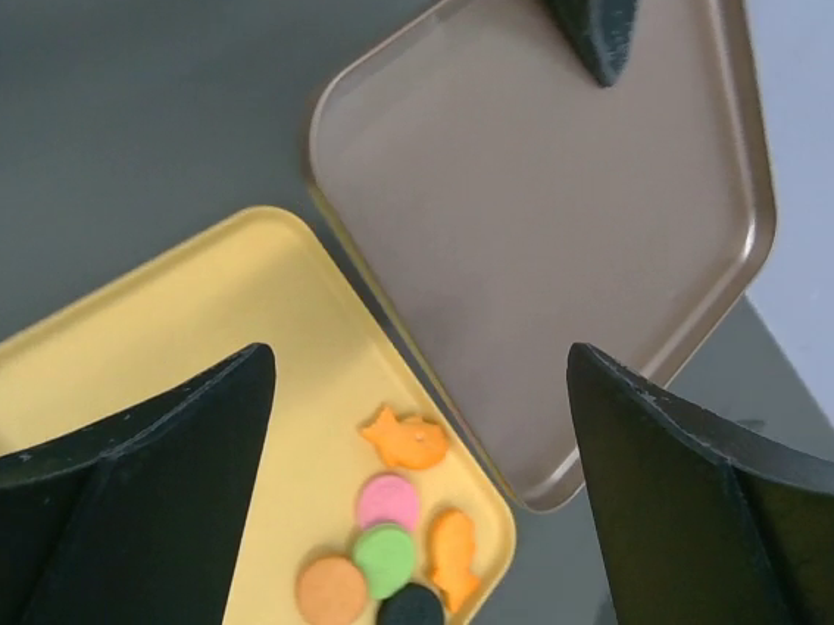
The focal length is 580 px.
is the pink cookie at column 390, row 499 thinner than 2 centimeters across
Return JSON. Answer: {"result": false}
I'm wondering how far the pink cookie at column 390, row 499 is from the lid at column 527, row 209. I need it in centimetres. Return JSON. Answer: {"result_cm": 25.1}
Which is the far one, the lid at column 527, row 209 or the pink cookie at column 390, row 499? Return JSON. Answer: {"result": "pink cookie"}
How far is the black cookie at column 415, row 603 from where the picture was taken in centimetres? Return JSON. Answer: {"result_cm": 36.3}
